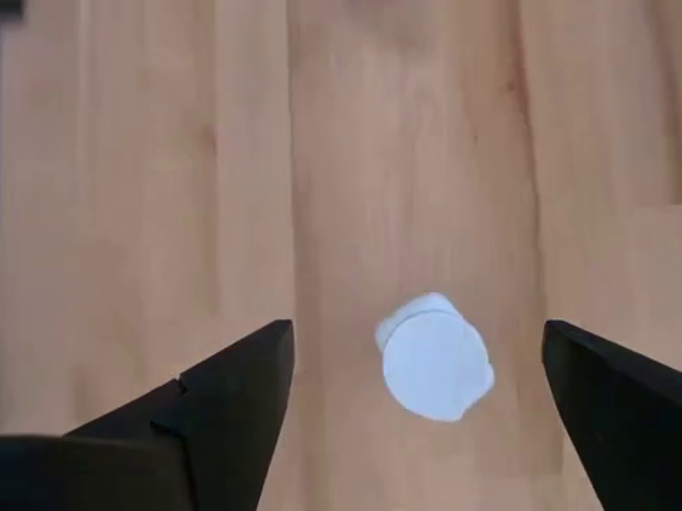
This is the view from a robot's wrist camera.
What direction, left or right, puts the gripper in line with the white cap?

right

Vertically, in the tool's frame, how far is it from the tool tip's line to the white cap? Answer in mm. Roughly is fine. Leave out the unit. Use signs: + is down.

41

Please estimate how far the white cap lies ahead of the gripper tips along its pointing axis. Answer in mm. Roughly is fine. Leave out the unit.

46

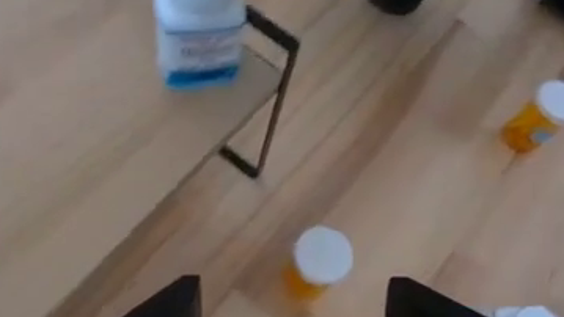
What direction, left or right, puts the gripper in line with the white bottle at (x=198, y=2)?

left

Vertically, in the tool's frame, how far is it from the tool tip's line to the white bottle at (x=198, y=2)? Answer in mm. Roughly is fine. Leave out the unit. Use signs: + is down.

-70

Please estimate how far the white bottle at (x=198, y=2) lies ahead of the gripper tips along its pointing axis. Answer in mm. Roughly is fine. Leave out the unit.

189

